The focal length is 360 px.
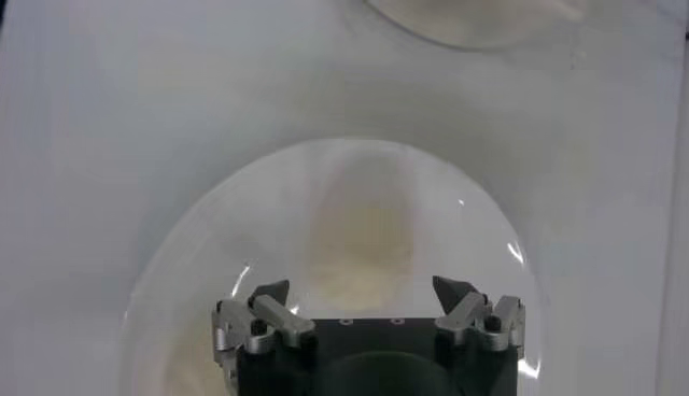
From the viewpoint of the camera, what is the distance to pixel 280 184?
0.775ft

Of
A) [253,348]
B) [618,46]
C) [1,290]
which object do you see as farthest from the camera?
[618,46]

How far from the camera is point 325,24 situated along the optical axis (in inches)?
10.73

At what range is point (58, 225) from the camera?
0.222m

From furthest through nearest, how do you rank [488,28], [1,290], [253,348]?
[488,28]
[1,290]
[253,348]

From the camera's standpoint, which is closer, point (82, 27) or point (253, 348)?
point (253, 348)

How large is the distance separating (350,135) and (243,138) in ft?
0.263

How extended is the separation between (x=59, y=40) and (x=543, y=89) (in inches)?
15.02

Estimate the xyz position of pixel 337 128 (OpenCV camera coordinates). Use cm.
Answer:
(-0.7, -5.9, 27.4)

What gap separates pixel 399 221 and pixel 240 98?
5.84 inches

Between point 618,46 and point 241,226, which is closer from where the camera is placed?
point 241,226

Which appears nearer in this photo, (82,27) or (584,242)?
(82,27)

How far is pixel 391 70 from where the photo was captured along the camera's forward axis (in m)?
0.287

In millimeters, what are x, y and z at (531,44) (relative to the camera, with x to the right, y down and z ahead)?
(171, -148, 326)

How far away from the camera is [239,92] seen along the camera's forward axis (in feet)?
0.835

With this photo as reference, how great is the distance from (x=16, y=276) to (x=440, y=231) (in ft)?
0.936

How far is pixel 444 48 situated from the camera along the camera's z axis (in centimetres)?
30.1

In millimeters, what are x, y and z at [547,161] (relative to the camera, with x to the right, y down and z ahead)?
(187, -40, 328)

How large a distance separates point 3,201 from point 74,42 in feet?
0.358

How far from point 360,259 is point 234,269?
0.300 ft

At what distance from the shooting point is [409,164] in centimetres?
25.9

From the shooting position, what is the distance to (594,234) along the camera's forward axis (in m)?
0.342

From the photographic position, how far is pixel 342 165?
24.6 cm
